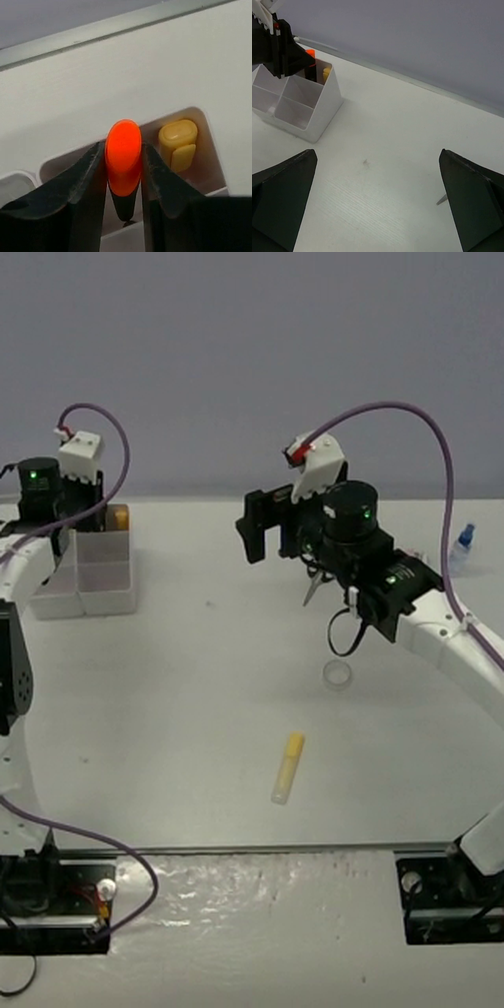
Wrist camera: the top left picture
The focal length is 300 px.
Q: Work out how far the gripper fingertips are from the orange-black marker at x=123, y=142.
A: The gap is 25mm.
